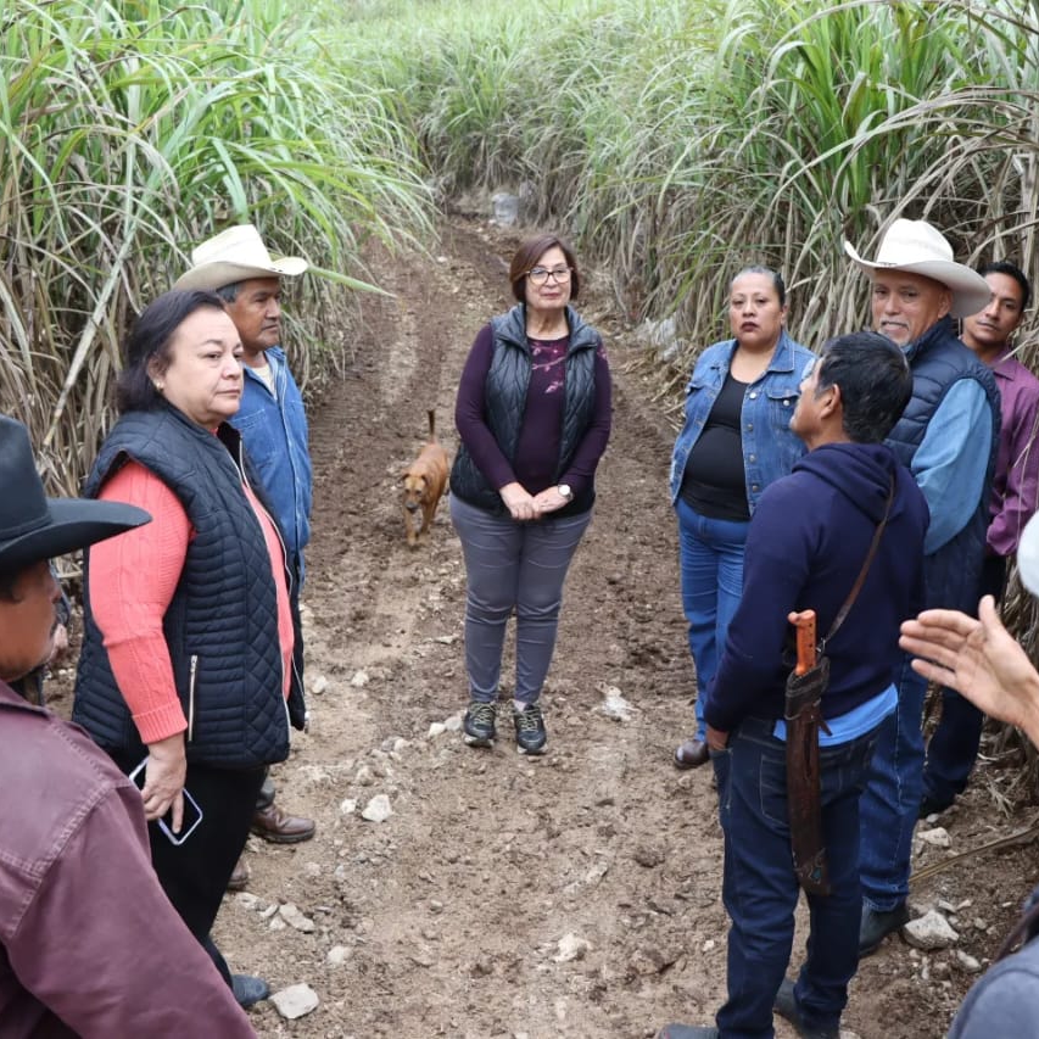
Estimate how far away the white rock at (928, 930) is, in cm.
330.1
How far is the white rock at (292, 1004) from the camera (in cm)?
307.6
